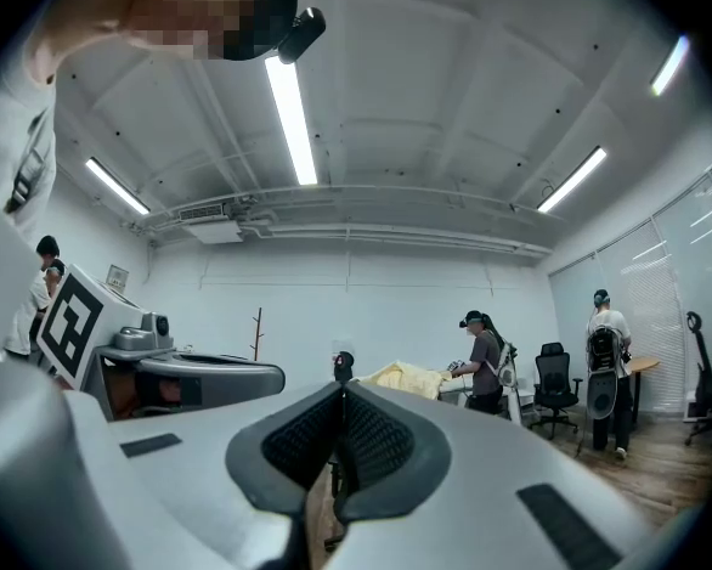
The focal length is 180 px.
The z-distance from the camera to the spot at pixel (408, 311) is 8.3 feet.
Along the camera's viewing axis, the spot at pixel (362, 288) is 8.6 feet out.
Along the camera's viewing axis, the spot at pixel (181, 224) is 7.3 feet out.
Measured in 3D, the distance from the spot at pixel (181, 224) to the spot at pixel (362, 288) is 10.3 feet.
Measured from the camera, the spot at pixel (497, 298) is 8.7 feet away.
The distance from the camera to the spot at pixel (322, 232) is 7.9 feet.
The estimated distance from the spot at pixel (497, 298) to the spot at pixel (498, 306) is 0.5 feet.
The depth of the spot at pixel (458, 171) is 7.9 feet.
